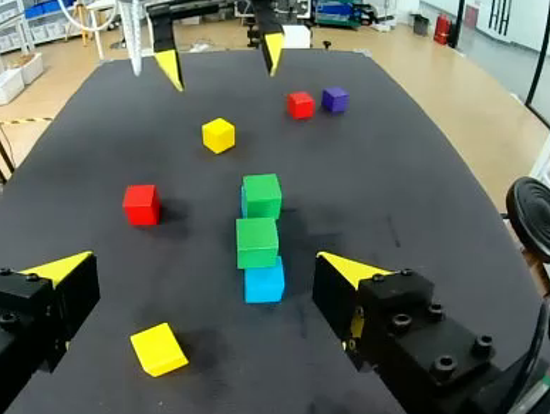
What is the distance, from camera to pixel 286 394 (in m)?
0.198

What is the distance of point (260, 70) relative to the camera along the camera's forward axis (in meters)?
0.563

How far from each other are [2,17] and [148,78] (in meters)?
5.036

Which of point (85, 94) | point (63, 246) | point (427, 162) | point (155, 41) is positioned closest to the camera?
point (155, 41)

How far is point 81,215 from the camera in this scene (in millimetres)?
289

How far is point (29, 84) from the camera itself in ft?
7.055

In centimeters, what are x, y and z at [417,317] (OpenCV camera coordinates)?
(3.8, 3.0, 6.9)

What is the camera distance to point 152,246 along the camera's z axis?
0.909 feet

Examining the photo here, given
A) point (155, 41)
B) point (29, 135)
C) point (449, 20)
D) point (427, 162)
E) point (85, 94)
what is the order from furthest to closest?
point (449, 20) → point (29, 135) → point (85, 94) → point (427, 162) → point (155, 41)

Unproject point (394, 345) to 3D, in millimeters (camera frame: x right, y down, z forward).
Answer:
(29, 33, 61)

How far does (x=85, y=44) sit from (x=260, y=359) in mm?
4229

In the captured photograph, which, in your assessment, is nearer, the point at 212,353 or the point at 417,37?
the point at 212,353

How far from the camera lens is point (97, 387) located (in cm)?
17.7

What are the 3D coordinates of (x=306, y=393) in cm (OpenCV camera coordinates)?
(3.1, 14.5, 20.0)

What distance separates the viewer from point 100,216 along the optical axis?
0.292m

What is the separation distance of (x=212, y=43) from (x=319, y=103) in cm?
294.8

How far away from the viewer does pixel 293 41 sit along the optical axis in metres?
2.242

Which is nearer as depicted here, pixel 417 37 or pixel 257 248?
pixel 257 248

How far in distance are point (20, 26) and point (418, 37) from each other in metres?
5.750

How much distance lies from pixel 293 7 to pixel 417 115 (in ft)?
7.478

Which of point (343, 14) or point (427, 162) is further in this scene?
point (343, 14)

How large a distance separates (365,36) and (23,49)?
4676mm

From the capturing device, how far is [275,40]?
10.04 inches
